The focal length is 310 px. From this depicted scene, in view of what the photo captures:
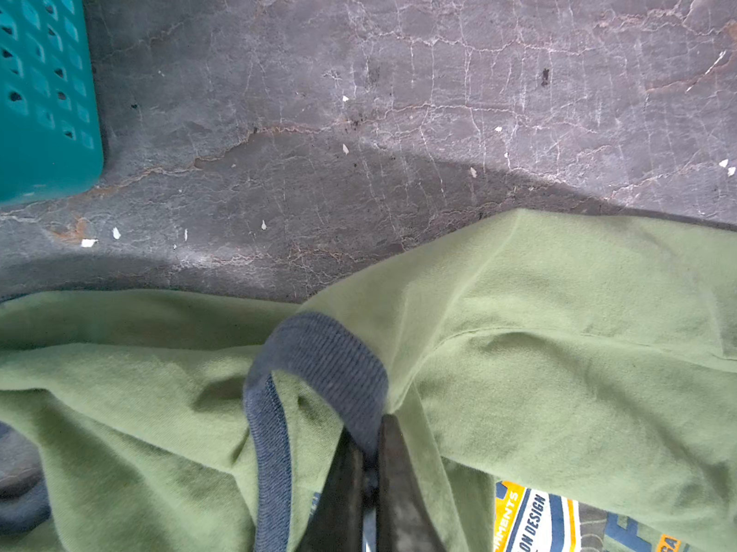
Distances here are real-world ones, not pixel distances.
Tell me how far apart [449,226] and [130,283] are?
17.3 centimetres

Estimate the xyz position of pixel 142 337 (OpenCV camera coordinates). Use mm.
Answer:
(-114, 29, 159)

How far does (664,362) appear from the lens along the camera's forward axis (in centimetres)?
17.8

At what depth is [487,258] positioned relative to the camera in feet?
0.494

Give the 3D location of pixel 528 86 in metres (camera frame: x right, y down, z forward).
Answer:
(0.091, -0.100, 0.170)

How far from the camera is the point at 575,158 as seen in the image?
177mm

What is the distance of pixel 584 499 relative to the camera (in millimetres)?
172

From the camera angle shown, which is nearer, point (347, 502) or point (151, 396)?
point (347, 502)

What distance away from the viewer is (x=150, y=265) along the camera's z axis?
0.162 metres

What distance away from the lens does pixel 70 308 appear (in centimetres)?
15.6

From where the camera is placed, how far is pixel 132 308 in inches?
6.29

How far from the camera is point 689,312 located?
6.76 inches

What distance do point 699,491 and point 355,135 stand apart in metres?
0.265

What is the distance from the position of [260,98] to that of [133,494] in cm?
18.5

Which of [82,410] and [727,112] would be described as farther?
[727,112]

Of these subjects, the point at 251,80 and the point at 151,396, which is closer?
the point at 151,396

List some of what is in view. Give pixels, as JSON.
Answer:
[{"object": "grey shoulder strap", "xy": [318, 353]}, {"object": "teal plastic basket", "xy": [2, 96]}]

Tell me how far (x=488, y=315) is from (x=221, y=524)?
0.520 ft
